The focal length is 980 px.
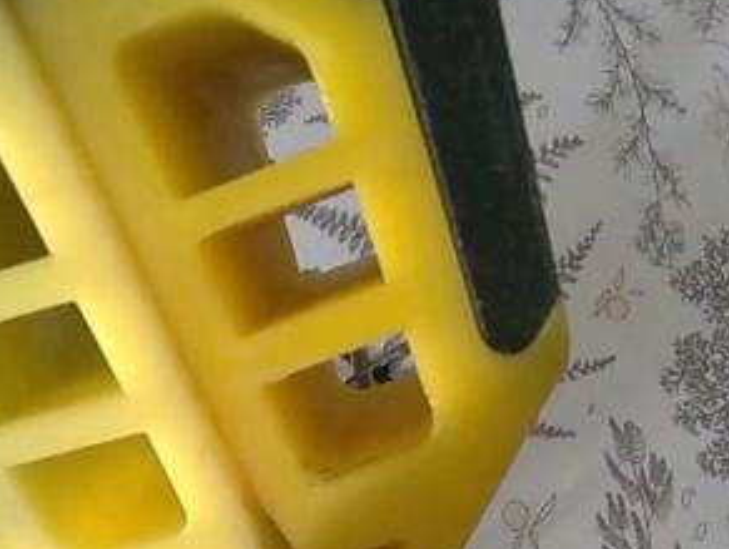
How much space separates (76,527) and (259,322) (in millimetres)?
23

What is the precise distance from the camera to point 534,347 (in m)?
0.07

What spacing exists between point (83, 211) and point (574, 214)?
266 mm

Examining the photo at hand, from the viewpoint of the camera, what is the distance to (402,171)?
6.4 centimetres

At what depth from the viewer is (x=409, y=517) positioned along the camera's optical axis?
75 millimetres

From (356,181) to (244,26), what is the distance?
0.039 feet

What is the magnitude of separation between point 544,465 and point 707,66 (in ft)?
0.50

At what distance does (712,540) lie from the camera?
0.948ft

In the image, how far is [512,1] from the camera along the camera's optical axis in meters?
0.33

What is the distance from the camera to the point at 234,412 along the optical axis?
69 millimetres

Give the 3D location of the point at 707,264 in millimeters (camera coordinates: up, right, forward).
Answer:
(3, 110, 318)

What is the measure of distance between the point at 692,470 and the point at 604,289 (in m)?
0.06

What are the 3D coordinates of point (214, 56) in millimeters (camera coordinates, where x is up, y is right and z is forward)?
(14, -10, 65)

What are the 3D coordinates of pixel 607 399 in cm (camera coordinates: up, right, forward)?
(-3.8, 7.4, 29.6)

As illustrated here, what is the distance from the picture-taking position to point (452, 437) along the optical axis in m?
0.07

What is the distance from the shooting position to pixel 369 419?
0.251 feet

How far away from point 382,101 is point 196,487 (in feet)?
0.10

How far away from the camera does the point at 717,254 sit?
1.048ft
